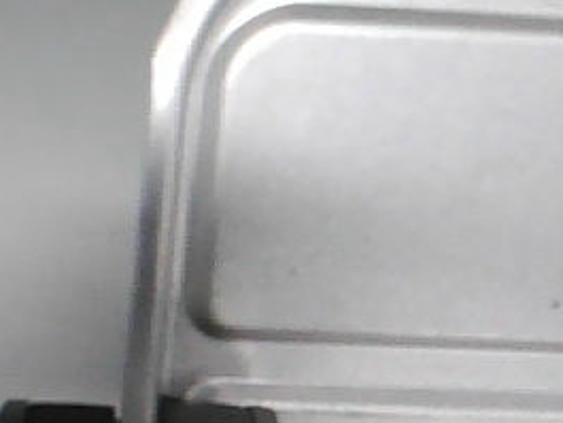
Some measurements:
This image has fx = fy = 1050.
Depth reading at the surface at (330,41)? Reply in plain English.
The depth of the surface at (330,41) is 138 millimetres.
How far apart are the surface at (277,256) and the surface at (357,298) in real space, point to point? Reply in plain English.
The real-world distance between the surface at (277,256) and the surface at (357,298) is approximately 13 millimetres.
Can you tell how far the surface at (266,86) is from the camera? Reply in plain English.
Seen from the camera, the surface at (266,86) lies at a depth of 136 millimetres.
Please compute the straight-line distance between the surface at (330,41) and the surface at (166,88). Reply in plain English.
The direct distance between the surface at (330,41) and the surface at (166,88) works out to 24 millimetres.
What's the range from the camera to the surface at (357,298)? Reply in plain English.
The image puts the surface at (357,298) at a depth of 142 millimetres.
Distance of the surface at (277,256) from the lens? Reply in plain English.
The scene depth at the surface at (277,256) is 138 millimetres.
